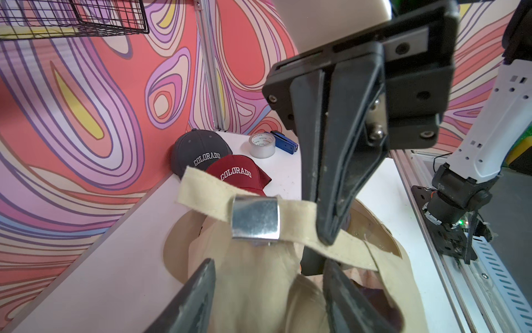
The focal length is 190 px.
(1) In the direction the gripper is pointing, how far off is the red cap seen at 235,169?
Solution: 34.8 cm
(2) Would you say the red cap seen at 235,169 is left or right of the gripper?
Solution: left
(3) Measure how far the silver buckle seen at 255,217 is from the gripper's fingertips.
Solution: 3.0 cm
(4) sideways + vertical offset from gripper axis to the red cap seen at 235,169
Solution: left 7.8 cm and down 13.4 cm
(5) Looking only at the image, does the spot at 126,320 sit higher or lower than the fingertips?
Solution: lower
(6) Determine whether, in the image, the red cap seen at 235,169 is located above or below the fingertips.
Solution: above
